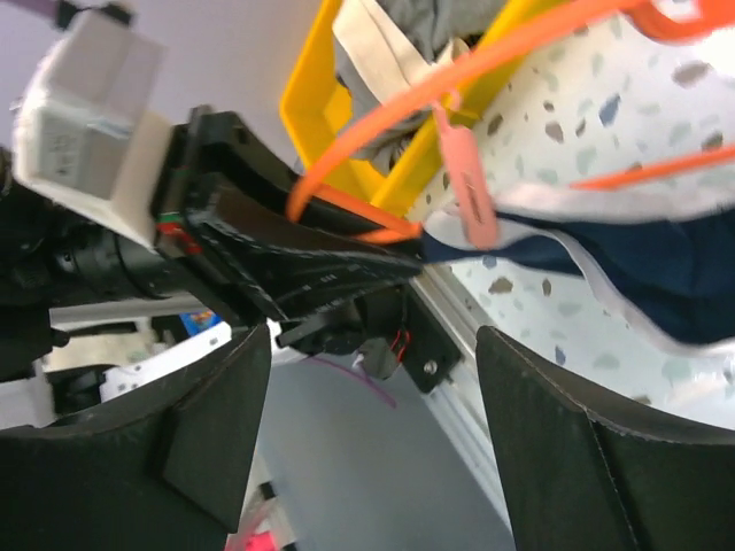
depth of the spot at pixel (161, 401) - 0.08 meters
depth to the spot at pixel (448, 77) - 0.14 meters
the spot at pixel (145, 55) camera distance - 0.13 meters
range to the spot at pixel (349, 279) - 0.23 meters
